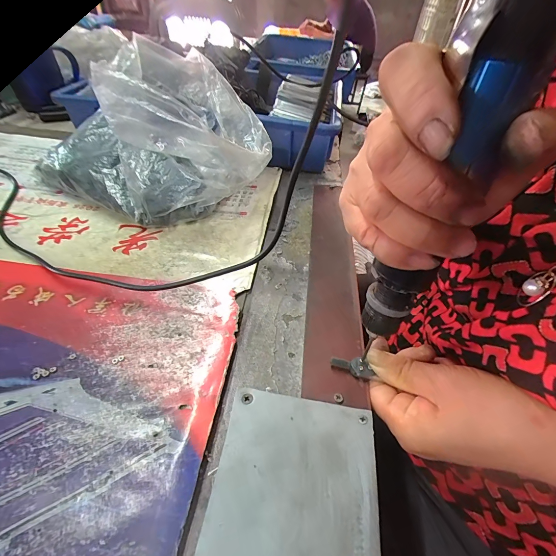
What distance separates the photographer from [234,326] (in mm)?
260

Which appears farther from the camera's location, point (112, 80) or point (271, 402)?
point (112, 80)

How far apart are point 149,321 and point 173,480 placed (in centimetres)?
12.6

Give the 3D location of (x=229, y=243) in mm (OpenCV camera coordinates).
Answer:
(-54, -39, 341)

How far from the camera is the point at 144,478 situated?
0.183m

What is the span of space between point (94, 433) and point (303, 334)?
0.164m

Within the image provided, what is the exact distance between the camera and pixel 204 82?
16.01 inches

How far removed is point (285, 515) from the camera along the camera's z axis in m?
0.168

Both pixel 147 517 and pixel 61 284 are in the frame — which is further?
pixel 61 284

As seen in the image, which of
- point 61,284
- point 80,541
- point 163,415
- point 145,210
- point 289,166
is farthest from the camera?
point 289,166

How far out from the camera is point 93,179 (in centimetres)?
35.7

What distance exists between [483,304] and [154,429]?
234 millimetres

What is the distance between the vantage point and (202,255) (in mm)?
329

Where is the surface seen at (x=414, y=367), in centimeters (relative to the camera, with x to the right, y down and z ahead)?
(9.4, 6.1, 20.8)

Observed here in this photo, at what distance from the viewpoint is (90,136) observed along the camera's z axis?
375 mm

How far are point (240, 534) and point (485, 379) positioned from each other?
0.536 feet

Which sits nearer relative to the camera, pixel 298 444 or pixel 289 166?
pixel 298 444

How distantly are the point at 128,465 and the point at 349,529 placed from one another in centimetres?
13.4

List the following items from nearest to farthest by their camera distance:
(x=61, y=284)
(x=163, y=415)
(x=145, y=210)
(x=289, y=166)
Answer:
(x=163, y=415) < (x=61, y=284) < (x=145, y=210) < (x=289, y=166)

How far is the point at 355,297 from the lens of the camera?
0.291 m

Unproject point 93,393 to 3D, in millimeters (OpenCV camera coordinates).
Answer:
(-131, 82, 216)

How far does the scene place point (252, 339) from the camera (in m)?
0.258

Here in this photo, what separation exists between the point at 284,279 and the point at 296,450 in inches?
6.26
